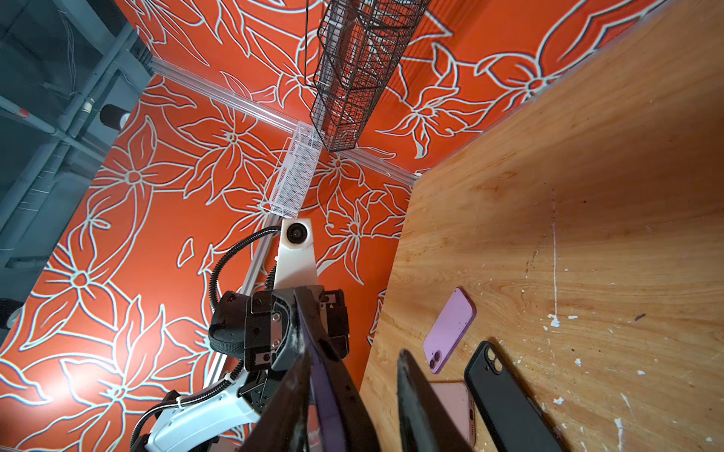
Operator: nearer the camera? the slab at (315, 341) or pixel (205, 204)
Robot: The slab at (315, 341).
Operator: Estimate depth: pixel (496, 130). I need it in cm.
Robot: 54.7 cm.
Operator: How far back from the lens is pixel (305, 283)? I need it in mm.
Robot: 271 mm.
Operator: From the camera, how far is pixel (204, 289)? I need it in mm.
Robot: 759 mm.
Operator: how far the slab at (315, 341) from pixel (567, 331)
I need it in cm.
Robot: 30.8 cm.
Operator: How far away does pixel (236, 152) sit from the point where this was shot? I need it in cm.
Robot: 84.5 cm.
